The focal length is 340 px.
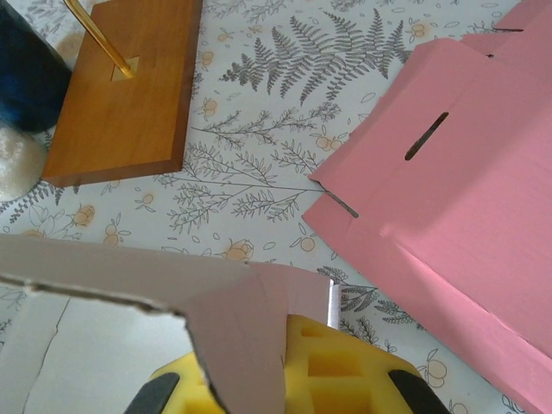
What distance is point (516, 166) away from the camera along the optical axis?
0.18m

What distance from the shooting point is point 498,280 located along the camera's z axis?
0.558 feet

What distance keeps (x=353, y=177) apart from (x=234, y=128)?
113mm

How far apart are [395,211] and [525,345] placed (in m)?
0.09

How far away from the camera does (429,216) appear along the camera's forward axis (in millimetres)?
189

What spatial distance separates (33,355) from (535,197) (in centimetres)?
33.5

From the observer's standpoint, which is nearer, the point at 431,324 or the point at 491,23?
the point at 431,324

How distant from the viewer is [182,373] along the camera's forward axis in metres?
0.06

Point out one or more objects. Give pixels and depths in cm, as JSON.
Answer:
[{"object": "pink cardboard", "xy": [466, 198], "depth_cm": 18.6}]

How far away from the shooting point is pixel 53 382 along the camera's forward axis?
0.746 ft

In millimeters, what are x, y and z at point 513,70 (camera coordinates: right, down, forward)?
(142, -82, 200)

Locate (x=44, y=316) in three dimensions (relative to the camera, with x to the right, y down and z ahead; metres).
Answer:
(-0.173, 0.081, 0.246)

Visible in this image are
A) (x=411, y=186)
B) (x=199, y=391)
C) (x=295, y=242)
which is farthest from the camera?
(x=295, y=242)

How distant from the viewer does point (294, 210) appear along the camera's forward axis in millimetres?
231

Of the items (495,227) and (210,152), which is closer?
(495,227)

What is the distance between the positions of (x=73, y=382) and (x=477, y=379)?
0.815 feet

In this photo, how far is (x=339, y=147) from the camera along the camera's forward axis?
0.796 ft

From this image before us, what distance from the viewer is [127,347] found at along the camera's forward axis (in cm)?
22.5
